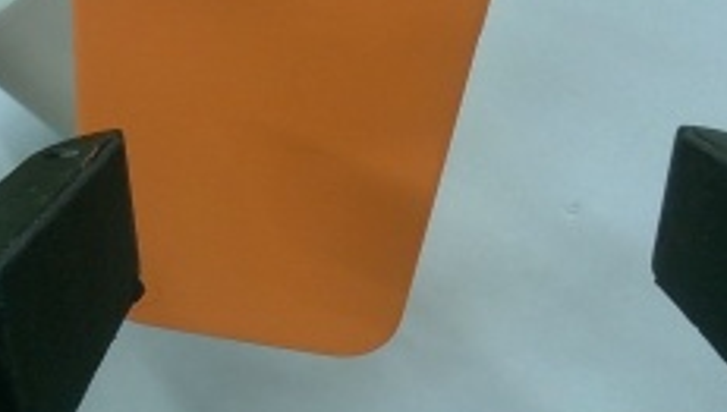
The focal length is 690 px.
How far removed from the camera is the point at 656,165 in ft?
0.706

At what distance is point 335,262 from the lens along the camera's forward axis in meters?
0.146

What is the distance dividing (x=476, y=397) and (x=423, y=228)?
7.3 cm

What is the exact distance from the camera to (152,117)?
12.9cm

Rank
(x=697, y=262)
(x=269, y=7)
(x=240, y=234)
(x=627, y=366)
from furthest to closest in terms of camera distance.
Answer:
(x=627, y=366) → (x=240, y=234) → (x=269, y=7) → (x=697, y=262)

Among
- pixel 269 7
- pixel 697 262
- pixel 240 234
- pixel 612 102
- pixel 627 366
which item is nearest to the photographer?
pixel 697 262

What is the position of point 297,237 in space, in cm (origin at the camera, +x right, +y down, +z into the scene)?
(-1.4, 0.6, 14.3)

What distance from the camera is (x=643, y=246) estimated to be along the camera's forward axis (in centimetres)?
20.1

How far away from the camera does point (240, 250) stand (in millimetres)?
144

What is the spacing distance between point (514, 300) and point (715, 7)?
132 mm

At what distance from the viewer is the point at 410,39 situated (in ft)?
0.397

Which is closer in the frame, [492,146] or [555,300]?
[555,300]

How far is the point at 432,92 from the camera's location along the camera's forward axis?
0.415ft

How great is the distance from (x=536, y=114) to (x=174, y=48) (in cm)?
15.6

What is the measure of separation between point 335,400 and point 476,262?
0.202 ft

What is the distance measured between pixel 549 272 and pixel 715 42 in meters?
0.102

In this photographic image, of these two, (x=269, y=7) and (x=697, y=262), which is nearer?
(x=697, y=262)

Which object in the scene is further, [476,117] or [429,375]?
[476,117]

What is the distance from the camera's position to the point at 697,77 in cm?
22.8

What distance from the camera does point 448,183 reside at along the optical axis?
0.243 metres

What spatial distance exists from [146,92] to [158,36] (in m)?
0.011

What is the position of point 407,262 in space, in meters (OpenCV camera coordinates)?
(0.009, 0.012, 0.148)

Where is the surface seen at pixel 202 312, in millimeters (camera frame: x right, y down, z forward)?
(-35, 24, 151)
